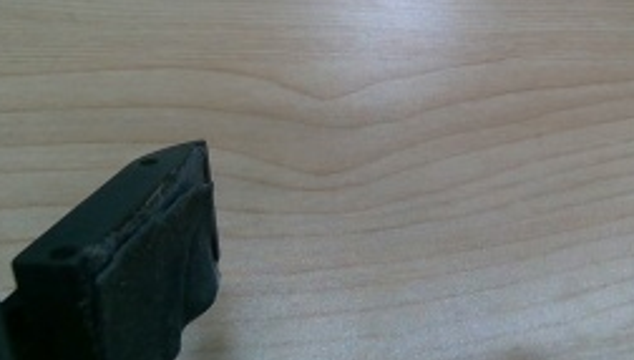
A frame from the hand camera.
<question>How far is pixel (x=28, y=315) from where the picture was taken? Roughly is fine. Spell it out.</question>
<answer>Seven centimetres</answer>
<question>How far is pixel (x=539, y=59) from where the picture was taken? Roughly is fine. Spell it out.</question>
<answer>Sixteen centimetres</answer>
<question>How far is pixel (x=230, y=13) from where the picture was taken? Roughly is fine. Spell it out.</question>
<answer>Seventeen centimetres</answer>
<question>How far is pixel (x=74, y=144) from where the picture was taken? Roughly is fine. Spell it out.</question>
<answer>Fourteen centimetres</answer>
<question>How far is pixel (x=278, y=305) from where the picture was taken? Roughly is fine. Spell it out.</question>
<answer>Twelve centimetres</answer>
